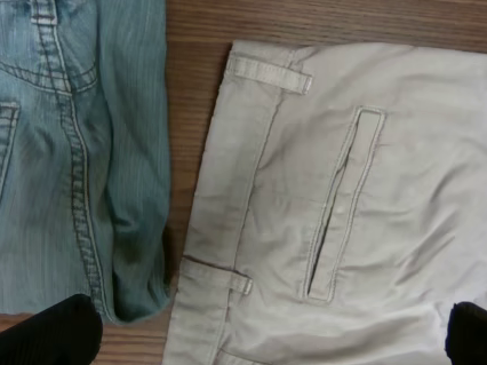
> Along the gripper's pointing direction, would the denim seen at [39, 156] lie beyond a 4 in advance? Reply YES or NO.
YES
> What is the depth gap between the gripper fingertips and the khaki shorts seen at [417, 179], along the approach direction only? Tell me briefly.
7.1 in from the fingertips.
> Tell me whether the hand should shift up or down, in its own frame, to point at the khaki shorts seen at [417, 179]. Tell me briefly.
It's down in the gripper's frame.
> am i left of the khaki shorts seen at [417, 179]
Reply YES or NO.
YES
